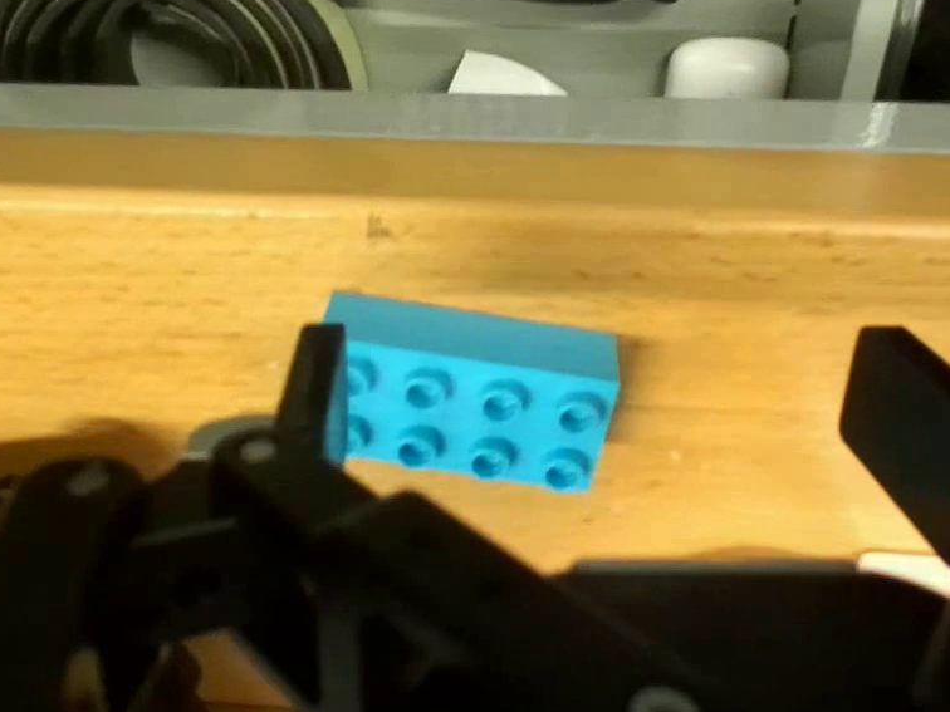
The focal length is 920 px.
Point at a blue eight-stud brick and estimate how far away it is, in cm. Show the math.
Position in the image: (479, 397)
Edges: (454, 473), (477, 313)
Apparent size = √((477 - 454)² + (473 - 313)²) = 162 px
Actual size ≈ 3.6 cm
Depth = focal length · actual size / apparent size = 920 · 3.6 / 162 = 20.4 cm
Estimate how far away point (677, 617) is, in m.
0.088
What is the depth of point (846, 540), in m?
0.228
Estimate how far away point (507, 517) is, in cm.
23.7
